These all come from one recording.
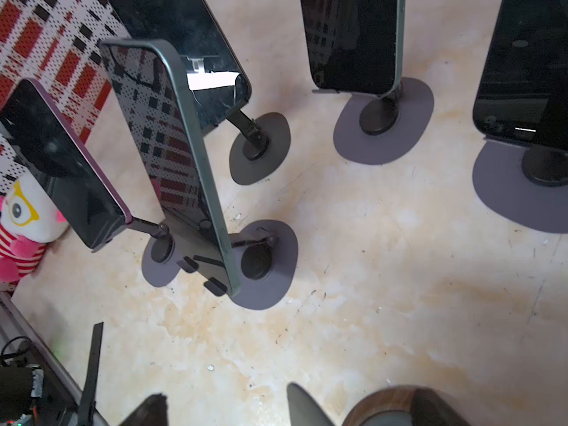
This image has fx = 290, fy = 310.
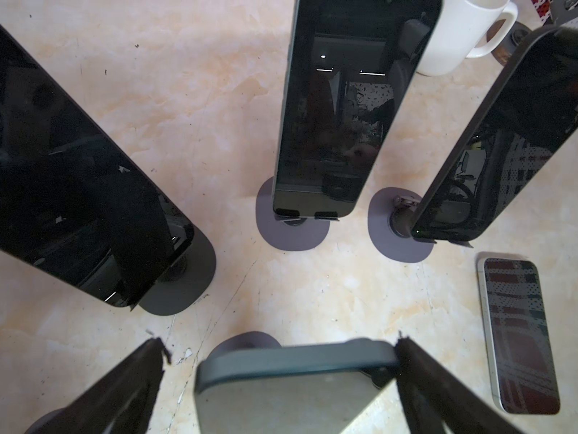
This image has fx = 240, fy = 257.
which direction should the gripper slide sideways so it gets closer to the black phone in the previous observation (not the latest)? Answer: Left
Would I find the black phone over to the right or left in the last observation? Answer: Left
